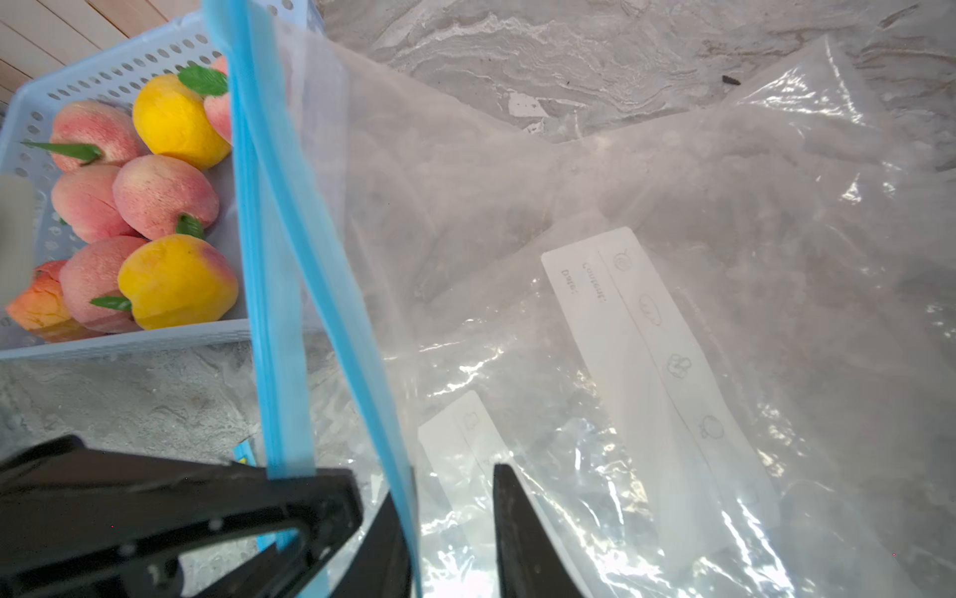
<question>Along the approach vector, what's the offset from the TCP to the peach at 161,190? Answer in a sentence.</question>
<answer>The axial distance from the jaws to the peach at 161,190 is 0.219 meters.</answer>
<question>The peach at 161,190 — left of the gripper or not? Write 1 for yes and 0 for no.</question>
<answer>1</answer>
